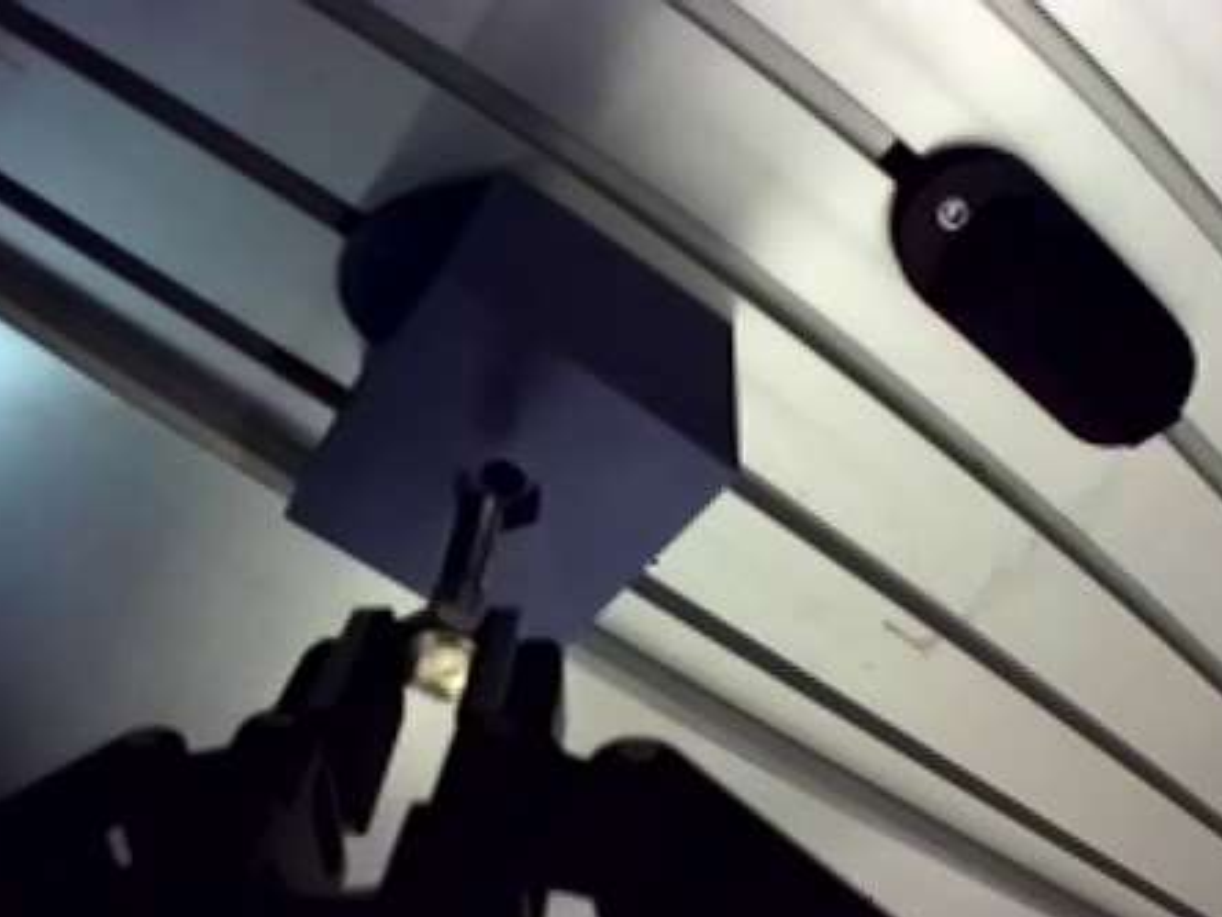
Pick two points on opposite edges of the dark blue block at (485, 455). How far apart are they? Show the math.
True span ≈ 9.6 cm
Edge pixels: (411, 585), (609, 241)
Apparent span = √((609 - 411)² + (585 - 241)²) = 397 px
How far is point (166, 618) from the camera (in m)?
0.341
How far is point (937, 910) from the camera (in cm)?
41.9
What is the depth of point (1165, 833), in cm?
40.2
